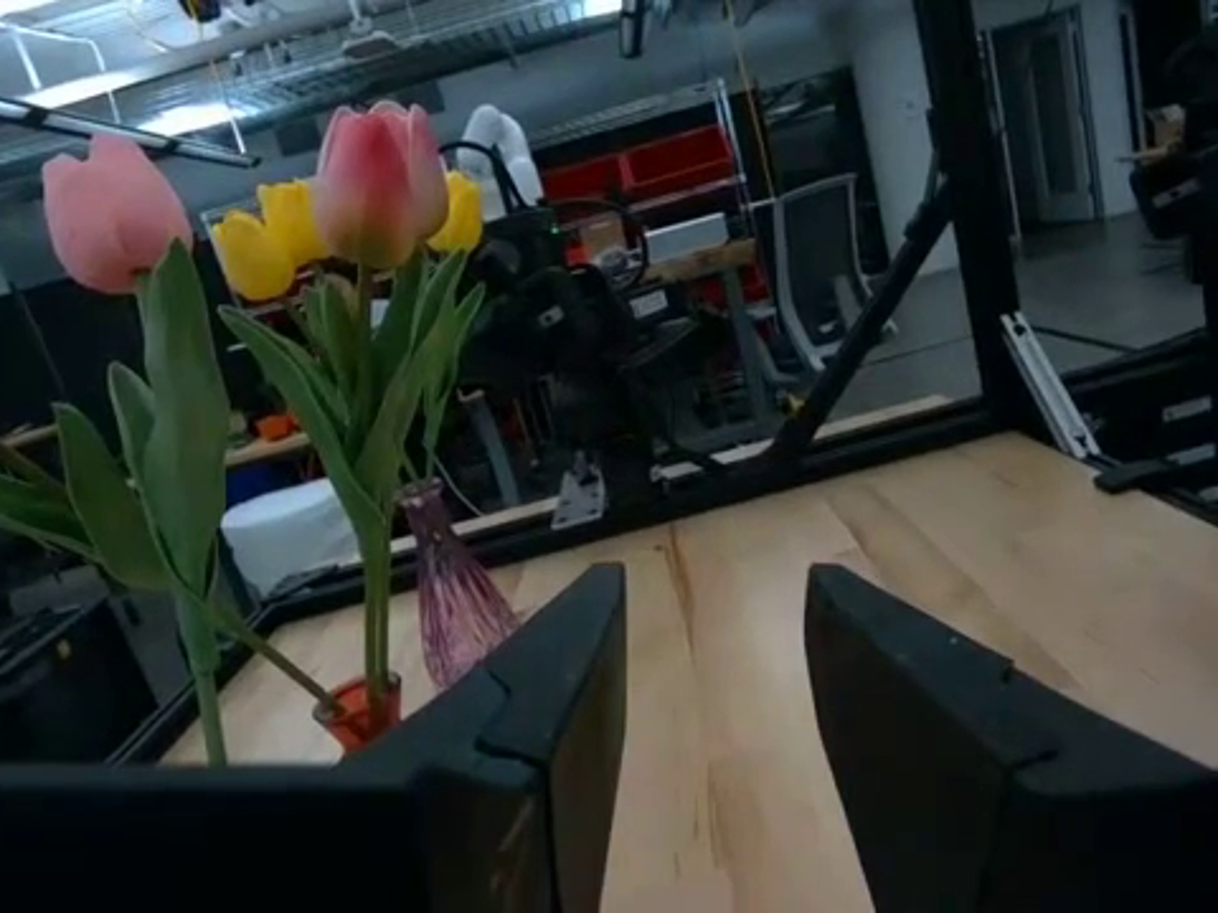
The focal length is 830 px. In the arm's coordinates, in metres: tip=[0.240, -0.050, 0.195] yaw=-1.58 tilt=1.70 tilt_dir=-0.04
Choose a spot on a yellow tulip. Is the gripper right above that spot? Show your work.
Yellow tulip: at (260, 270)
Where the gripper would land: below the picture
Error right in the picture ≈ -0.205 m
Error up in the picture ≈ 0.345 m
Picture right, in the arm's axes = (cos(yaw), sin(yaw)) = (cos(-1.58), sin(-1.58)) = (-0.009, -1.000)
Picture up, in the arm's axes = (-sin(yaw), cos(yaw)) = (1.000, -0.009)
Move = error right * picture right + error up * picture up = -0.205 * (-0.009, -1.000) + 0.345 * (1.000, -0.009) = (0.347, 0.202) m
New position = tip + move = (0.240, -0.050) + (0.347, 0.202) = (0.587, 0.152) m
Length of the move = sqrt(0.347^2 + 0.202^2) = 0.402 m
Lined up (within 0.02 m)? 0.402 >= 0.02, so no
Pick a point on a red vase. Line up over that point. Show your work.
Red vase: at (351, 724)
Where the gripper would land: below the picture
Error right in the picture ≈ -0.166 m
Error up in the picture ≈ 0.207 m
Picture right, in the arm's axes = (cos(yaw), sin(yaw)) = (cos(-1.58), sin(-1.58)) = (-0.009, -1.000)
Picture up, in the arm's axes = (-sin(yaw), cos(yaw)) = (1.000, -0.009)
Move = error right * picture right + error up * picture up = -0.166 * (-0.009, -1.000) + 0.207 * (1.000, -0.009) = (0.208, 0.164) m
New position = tip + move = (0.240, -0.050) + (0.208, 0.164) = (0.448, 0.114) m
Length of the move = sqrt(0.208^2 + 0.164^2) = 0.265 m
Lined up before moving (within 0.02 m)? 0.265 >= 0.02, so no
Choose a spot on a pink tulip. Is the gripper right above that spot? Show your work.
Pink tulip: at (112, 206)
Where the gripper would land: below the picture
Error right in the picture ≈ -0.138 m
Error up in the picture ≈ 0.126 m
Picture right, in the arm's axes = (cos(yaw), sin(yaw)) = (cos(-1.58), sin(-1.58)) = (-0.009, -1.000)
Picture up, in the arm's axes = (-sin(yaw), cos(yaw)) = (1.000, -0.009)
Move = error right * picture right + error up * picture up = -0.138 * (-0.009, -1.000) + 0.126 * (1.000, -0.009) = (0.127, 0.137) m
New position = tip + move = (0.240, -0.050) + (0.127, 0.137) = (0.367, 0.087) m
Length of the move = sqrt(0.127^2 + 0.137^2) = 0.187 m
Lined up (within 0.02 m)? 0.187 >= 0.02, so no
